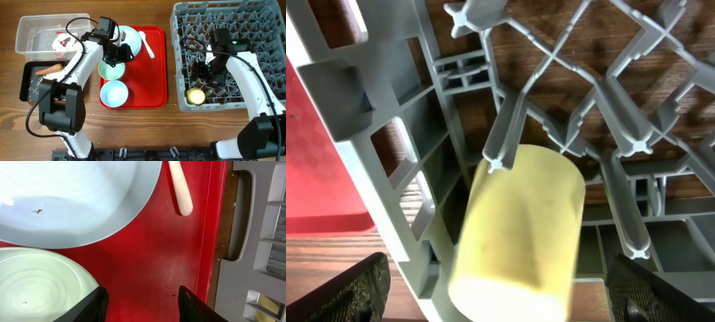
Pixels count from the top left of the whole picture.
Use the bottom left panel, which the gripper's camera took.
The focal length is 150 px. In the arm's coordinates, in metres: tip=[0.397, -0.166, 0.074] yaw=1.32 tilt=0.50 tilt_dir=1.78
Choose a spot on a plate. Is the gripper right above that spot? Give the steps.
Plate: pixel (80, 202)
Going straight down, the gripper lands at: (111, 255)
Gap right in the picture ≈ -0.027 m
Gap up in the picture ≈ 0.058 m
Picture right, in the arm's axes = (cos(yaw), sin(yaw)) = (cos(1.32), sin(1.32)) = (0.248, 0.969)
Picture up, in the arm's axes = (-sin(yaw), cos(yaw)) = (-0.969, 0.248)
Move = gap right · picture right + gap up · picture up = -0.027 · (0.248, 0.969) + 0.058 · (-0.969, 0.248) = (-0.063, -0.012) m
Target = tip + move = (0.397, -0.166) + (-0.063, -0.012) = (0.334, -0.178) m
Length of the move = √((-0.063)² + (-0.012)²) = 0.064 m
Lined up (within 0.02 m)? 0.064 ≥ 0.02, so no
